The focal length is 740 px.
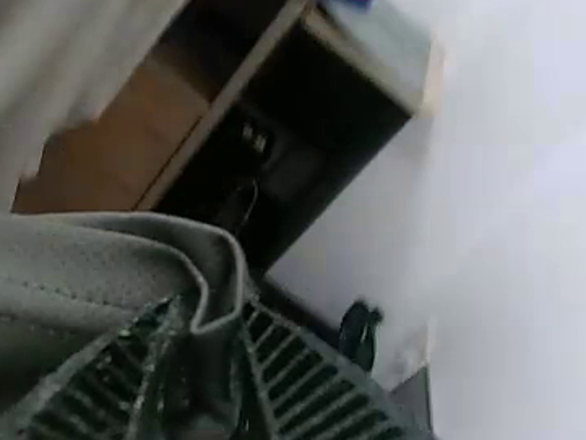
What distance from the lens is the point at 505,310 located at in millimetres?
1203

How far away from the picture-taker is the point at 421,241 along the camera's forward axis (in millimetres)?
1461

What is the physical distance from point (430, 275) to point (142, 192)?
660mm

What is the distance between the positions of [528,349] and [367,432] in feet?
3.485

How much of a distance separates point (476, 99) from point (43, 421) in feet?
4.437

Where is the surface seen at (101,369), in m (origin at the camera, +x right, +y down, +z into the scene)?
(-0.028, 0.022, 0.109)

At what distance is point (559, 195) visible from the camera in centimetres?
124.4

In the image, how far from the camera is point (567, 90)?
127.9 centimetres

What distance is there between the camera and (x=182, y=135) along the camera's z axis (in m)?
0.974

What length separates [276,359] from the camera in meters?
0.114

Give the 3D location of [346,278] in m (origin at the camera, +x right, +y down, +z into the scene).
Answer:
(0.113, 0.123, 1.564)

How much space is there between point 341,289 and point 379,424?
1.483 metres

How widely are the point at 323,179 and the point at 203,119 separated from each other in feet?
1.258

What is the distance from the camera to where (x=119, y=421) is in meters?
0.101

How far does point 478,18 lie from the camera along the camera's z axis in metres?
1.361

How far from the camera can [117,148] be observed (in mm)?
991

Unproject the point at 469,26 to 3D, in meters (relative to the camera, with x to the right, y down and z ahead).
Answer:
(0.325, -0.356, 1.370)

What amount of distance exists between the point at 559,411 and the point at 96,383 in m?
0.960
